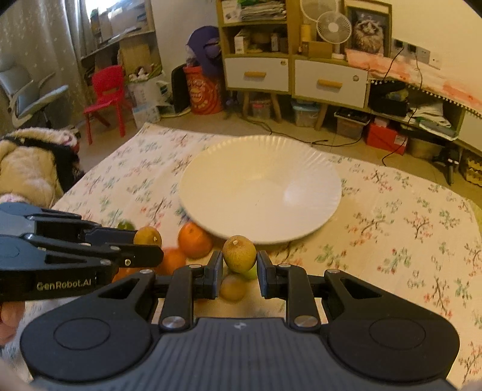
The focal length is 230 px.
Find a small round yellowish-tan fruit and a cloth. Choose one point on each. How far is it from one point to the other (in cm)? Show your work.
Small round yellowish-tan fruit: pixel (238, 249), depth ~ 14.0 cm
Cloth: pixel (399, 231), depth ~ 24.4 cm
Offset across the image ~ 21.5 cm
Depth offset = 24.4 - 14.0 = 10.4 cm
Total distance = sqrt(offset across the image**2 + depth offset**2) = sqrt(21.5**2 + 10.4**2) = 23.9 cm
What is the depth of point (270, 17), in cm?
78.1
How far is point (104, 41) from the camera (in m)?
1.390
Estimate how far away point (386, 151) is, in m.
0.958
